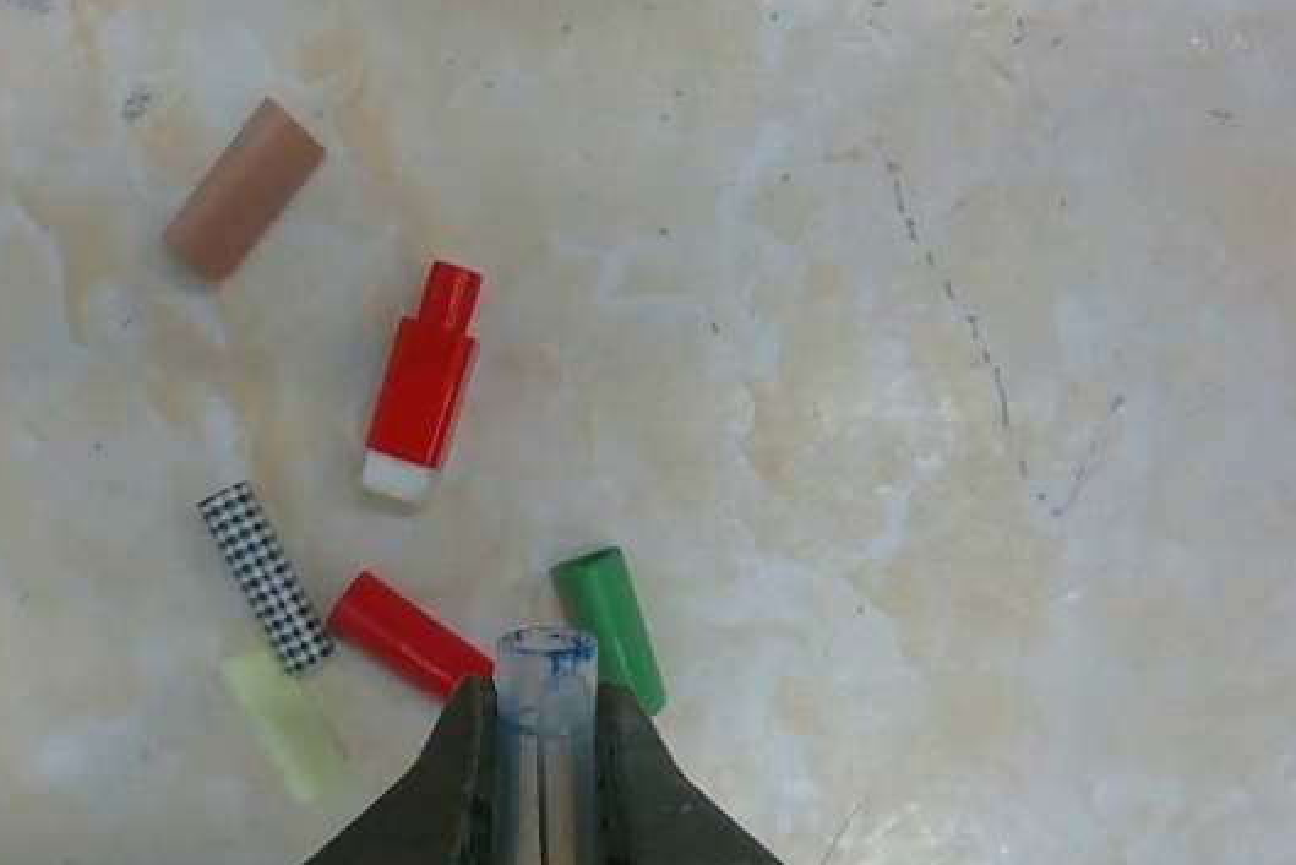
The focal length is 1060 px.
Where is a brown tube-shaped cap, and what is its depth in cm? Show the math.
Location: (246, 187)
Edges: (187, 265), (297, 124)
Size in the image = √((297 - 187)² + (265 - 124)²) = 179 px
Actual size ≈ 3.0 cm
Distance from the camera = focal length × actual size / size in the image = 1060 × 3.0 / 179 = 17.8 cm
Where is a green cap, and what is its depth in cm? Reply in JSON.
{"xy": [594, 584], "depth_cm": 18.5}
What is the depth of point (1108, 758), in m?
0.196
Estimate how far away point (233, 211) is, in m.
0.177
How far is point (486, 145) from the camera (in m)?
0.181
